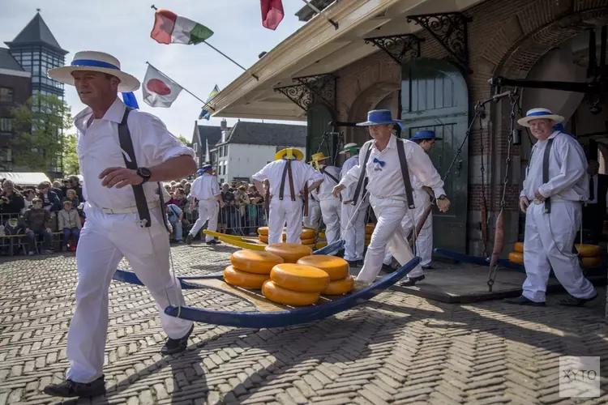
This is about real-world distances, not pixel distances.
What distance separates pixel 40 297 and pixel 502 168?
299 inches

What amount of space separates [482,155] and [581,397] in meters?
5.50

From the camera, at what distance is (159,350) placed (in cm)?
405

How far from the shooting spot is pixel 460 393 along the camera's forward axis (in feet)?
10.2

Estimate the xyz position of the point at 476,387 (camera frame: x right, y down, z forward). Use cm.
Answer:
(114, 123, 319)

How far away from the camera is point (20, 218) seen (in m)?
11.8

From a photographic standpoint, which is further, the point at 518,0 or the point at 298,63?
the point at 298,63

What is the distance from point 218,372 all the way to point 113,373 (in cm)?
76

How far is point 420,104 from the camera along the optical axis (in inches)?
382

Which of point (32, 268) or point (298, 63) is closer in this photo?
point (32, 268)

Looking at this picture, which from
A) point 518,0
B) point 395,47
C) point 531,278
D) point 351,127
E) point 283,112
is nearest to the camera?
point 531,278

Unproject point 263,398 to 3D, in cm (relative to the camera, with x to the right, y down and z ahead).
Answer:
(-26, 125, 305)

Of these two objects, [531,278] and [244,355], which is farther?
[531,278]

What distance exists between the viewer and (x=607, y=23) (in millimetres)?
7312

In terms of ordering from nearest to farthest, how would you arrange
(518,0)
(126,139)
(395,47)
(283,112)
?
(126,139) < (518,0) < (395,47) < (283,112)

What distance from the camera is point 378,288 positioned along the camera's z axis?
4.80 m

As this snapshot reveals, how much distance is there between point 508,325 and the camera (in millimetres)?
4664

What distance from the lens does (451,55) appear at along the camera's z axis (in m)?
9.05

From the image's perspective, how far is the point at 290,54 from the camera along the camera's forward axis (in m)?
11.2

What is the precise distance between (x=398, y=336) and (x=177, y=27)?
11709 mm

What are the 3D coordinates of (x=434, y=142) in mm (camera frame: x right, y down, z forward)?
(2427, -1127, 8992)

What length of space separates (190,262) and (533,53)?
7.36 meters

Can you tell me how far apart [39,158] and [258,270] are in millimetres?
47598
